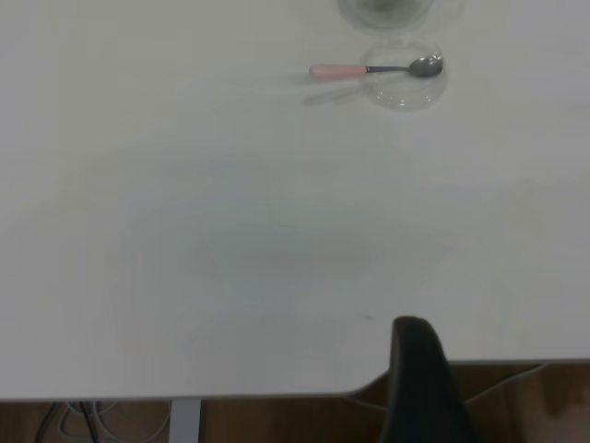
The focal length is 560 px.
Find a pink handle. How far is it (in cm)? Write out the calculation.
Position in the image: (318, 71)
Endpoints: (309, 71), (365, 71)
Span in pixels = 365 − 309 = 56 px
True span ≈ 5.6 cm
Depth = focal length × true span / span in pixels = 560 × 5.6 / 56 = 56.0 cm
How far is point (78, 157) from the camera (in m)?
0.54
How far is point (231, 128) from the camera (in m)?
0.55
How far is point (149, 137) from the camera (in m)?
0.54
